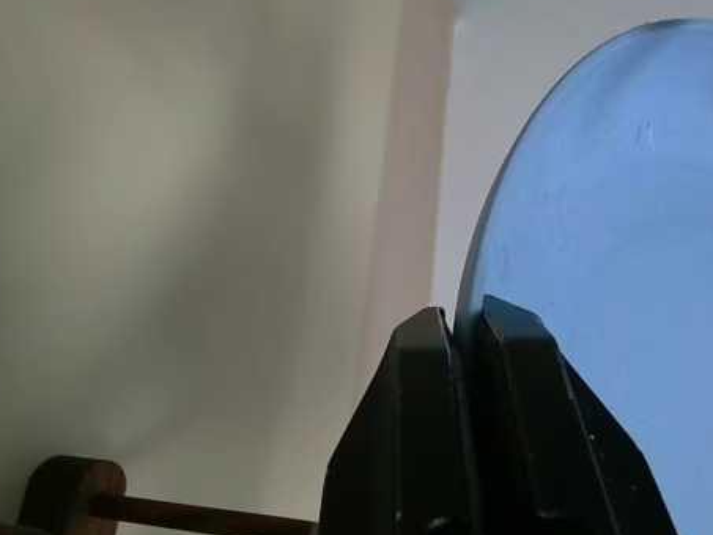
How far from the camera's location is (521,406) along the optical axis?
6.7cm

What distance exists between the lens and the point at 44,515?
206 millimetres

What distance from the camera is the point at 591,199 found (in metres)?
0.126

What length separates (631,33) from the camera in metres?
0.127

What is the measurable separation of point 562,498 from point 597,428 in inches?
0.42

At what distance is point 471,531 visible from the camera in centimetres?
6.0

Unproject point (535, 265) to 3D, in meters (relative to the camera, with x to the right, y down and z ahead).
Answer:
(0.033, 0.000, 0.113)

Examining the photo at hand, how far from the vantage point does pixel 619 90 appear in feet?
0.423

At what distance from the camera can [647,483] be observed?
6.2cm

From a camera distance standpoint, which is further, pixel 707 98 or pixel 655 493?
pixel 707 98

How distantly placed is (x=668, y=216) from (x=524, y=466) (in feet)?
0.336

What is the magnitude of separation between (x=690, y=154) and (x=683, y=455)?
0.234ft

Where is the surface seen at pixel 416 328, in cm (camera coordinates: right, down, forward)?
(0.8, 0.8, 8.2)

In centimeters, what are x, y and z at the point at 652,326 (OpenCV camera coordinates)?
(6.5, 1.3, 13.2)

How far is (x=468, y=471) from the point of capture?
0.206 feet

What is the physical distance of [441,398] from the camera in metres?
0.069

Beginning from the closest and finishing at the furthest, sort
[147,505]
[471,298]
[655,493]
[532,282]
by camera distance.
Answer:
[655,493], [471,298], [532,282], [147,505]

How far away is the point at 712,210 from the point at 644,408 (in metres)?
0.058

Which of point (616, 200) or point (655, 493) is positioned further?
point (616, 200)

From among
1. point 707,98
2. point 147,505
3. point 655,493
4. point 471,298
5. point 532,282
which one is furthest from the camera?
point 147,505

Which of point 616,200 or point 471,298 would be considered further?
point 616,200
